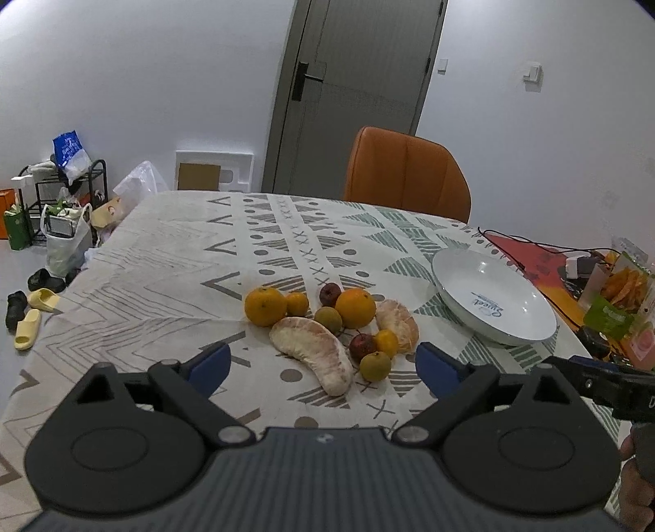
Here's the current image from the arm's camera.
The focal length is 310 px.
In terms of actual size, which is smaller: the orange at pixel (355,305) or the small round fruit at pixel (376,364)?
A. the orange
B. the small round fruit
B
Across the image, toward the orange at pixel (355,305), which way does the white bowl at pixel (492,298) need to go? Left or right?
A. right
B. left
B
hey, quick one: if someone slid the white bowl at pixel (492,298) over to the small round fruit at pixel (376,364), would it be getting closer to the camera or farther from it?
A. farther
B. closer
B
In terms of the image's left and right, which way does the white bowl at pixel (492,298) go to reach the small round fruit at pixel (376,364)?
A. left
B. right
A
